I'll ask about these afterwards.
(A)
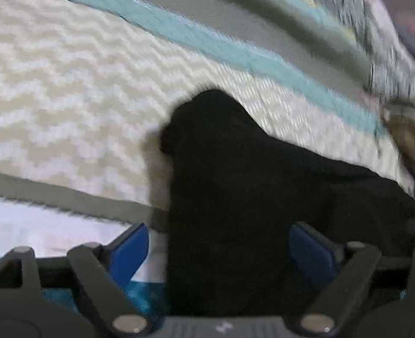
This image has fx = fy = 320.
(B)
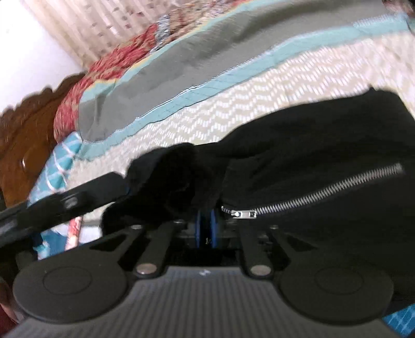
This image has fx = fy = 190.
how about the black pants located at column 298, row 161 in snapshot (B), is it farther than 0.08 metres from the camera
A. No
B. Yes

B. Yes

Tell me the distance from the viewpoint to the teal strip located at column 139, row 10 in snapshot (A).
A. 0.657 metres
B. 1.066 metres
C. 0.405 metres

C. 0.405 metres

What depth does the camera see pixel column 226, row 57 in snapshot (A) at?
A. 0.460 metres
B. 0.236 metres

A. 0.460 metres

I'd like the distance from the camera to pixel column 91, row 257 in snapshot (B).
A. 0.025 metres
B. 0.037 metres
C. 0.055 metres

C. 0.055 metres

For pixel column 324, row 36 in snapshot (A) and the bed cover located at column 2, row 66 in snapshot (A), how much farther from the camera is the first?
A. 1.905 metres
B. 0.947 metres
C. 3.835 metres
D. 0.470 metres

D. 0.470 metres

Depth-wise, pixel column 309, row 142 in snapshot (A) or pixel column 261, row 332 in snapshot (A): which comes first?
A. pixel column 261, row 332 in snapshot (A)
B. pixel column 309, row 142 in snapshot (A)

A. pixel column 261, row 332 in snapshot (A)

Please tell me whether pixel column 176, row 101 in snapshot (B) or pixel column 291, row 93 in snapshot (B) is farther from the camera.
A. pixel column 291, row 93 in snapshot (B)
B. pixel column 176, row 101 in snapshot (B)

B. pixel column 176, row 101 in snapshot (B)

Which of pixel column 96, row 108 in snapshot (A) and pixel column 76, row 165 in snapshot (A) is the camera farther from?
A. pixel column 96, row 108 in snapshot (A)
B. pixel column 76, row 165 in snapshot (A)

A. pixel column 96, row 108 in snapshot (A)

